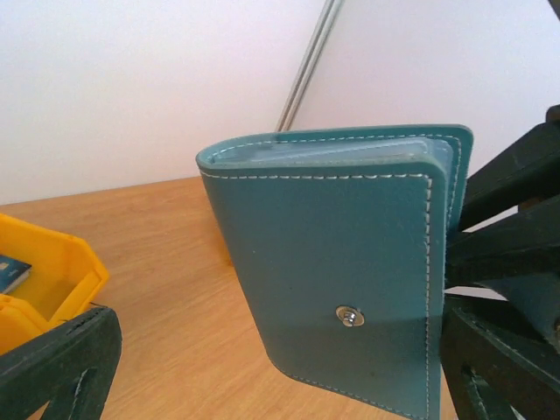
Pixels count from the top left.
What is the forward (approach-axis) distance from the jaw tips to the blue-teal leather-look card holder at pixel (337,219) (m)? 0.006 meters ahead.
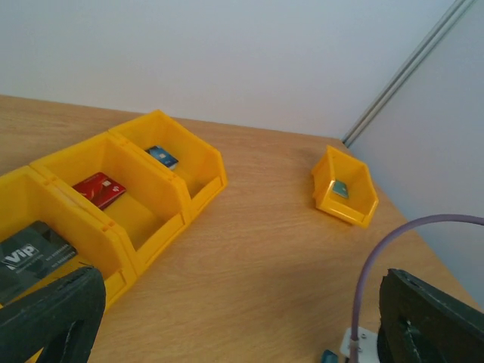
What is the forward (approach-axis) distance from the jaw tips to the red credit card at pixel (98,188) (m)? 0.313 meters ahead.
